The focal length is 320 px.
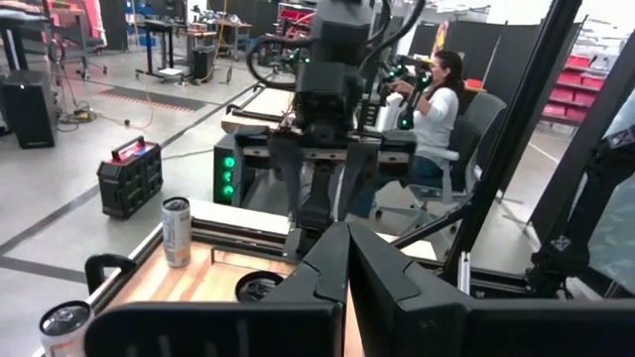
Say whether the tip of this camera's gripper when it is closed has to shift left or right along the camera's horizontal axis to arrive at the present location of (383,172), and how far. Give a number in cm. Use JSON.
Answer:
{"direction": "right", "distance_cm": 5.7}

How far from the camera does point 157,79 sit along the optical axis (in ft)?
17.651

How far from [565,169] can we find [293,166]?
9.440 feet

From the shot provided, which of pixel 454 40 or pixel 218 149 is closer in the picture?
pixel 218 149

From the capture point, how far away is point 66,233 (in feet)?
6.432

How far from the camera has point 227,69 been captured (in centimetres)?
622.9

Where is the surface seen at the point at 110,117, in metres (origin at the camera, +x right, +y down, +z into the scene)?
(-2.426, -0.739, 3.700)

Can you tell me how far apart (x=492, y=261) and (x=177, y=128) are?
3.432 metres

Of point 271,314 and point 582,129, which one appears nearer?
point 271,314

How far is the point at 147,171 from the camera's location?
7.498 ft

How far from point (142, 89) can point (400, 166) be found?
5457 millimetres

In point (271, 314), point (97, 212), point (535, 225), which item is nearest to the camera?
point (271, 314)

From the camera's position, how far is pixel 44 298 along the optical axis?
1.537 metres

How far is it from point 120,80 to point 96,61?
37.43 inches

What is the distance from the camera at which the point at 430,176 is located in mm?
2070

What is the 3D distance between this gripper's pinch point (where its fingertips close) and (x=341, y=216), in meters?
0.171

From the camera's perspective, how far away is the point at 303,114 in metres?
0.311

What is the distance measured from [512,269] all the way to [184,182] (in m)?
2.618

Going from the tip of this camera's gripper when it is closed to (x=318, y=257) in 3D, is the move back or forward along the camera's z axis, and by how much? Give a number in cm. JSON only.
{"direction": "back", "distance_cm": 3.2}

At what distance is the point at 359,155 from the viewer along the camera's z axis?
298 mm

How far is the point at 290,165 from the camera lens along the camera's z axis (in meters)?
0.303

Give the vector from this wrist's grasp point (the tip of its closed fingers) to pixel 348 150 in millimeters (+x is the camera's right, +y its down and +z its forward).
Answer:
(17, -48, 191)

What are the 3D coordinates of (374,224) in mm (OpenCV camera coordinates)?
(422, 334, 2474)

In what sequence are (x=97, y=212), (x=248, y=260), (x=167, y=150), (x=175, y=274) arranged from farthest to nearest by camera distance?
1. (x=167, y=150)
2. (x=97, y=212)
3. (x=248, y=260)
4. (x=175, y=274)

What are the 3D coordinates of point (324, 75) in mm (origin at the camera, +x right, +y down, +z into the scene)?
(5, -94, 285)

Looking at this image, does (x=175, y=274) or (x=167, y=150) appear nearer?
(x=175, y=274)

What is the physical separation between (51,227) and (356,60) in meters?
2.422
